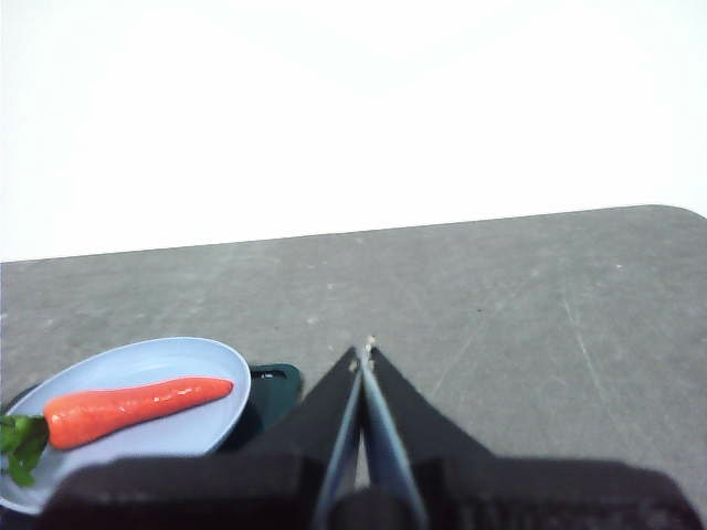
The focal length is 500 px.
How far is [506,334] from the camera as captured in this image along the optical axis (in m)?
0.486

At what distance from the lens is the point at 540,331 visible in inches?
19.03

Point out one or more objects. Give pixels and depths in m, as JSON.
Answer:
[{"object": "carrot", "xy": [134, 407], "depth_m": 0.392}]

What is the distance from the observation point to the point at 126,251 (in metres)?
0.791

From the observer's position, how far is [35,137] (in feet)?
2.370

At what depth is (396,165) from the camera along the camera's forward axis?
74.3 cm

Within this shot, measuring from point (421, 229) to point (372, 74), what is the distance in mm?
233

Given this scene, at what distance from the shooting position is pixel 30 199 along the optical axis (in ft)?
2.488

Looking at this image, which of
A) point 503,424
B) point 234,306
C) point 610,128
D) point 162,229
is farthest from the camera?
point 162,229

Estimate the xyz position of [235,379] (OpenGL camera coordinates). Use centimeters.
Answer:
(-10.8, -9.9, -42.7)

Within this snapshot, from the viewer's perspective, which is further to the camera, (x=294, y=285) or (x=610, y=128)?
(x=610, y=128)

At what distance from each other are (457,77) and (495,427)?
0.499m

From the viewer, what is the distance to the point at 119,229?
779mm

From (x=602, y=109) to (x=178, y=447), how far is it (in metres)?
0.686

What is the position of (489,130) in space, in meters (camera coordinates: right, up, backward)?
(0.185, 0.193, -0.724)

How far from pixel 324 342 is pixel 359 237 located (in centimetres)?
28.2

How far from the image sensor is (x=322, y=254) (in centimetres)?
71.1
